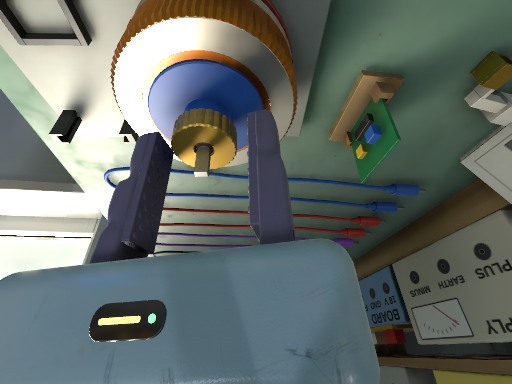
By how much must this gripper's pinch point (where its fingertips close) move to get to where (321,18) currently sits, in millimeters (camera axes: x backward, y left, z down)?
(-15, -37, -61)

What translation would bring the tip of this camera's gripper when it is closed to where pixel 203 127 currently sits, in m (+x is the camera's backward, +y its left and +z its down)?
(0.013, 0.019, 0.004)

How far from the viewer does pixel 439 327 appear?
31.4 cm

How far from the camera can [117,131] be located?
19.1cm

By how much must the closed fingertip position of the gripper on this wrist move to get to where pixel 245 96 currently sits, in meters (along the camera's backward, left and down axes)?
(-0.001, 0.002, -0.014)

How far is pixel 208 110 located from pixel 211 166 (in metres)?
0.028

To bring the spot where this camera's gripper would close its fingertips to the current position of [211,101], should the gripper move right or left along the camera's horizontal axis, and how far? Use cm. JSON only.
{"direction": "left", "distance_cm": 1.8}

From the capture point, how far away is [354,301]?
0.165 ft

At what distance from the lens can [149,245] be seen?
0.095 m

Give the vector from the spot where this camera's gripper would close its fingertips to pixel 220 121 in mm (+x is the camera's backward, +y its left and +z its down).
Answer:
(9, 12, 0)

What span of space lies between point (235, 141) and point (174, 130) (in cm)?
2.7

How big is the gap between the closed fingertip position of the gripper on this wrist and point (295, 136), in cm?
10.7

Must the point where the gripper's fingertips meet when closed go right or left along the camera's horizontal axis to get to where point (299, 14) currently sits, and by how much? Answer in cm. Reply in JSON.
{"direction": "right", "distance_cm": 2.6}

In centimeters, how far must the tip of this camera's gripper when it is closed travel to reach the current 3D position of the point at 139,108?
5.8

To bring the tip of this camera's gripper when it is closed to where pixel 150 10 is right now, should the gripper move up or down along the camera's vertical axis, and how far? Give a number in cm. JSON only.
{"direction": "up", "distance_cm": 4.0}

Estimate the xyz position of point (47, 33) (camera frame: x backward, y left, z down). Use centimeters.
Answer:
(-13.1, 11.2, -8.5)

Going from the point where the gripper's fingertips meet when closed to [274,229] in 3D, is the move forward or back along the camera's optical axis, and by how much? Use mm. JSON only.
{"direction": "back", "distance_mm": 40}

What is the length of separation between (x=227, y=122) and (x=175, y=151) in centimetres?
2.8

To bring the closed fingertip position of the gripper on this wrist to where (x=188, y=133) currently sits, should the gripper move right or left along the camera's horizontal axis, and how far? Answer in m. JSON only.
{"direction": "left", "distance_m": 0.026}

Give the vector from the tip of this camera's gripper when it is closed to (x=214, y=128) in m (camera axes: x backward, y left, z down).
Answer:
(0.012, 0.015, 0.004)
